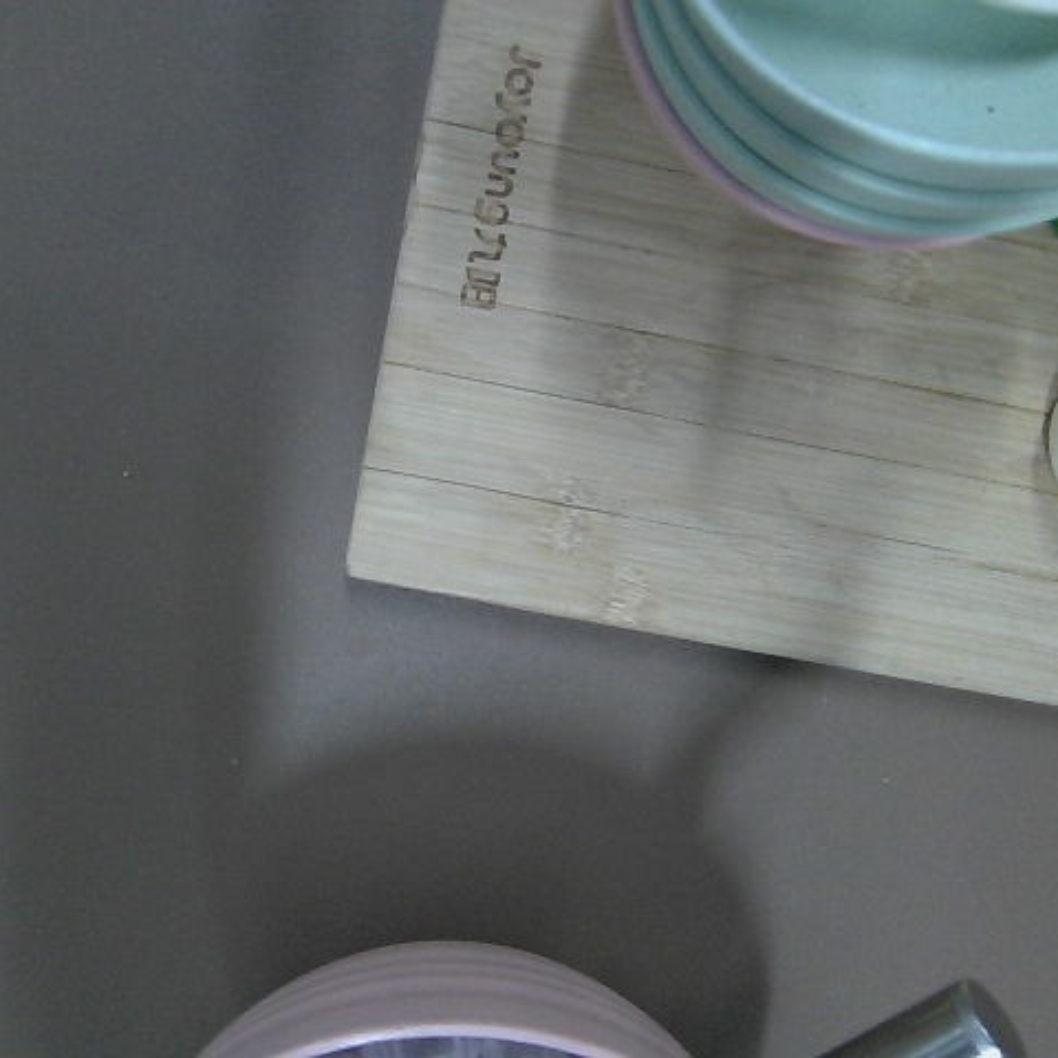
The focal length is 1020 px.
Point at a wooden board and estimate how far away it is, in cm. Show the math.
Position in the image: (713, 428)
Edge pixels: (398, 275), (1054, 393)
Apparent size = √((1054 - 398)² + (393 - 275)²) = 667 px
Physical size ≈ 19.4 cm
Depth = focal length × physical size / apparent size = 1020 × 19.4 / 667 = 29.7 cm
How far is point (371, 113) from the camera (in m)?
0.296
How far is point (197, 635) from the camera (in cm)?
32.1
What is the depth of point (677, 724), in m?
0.329
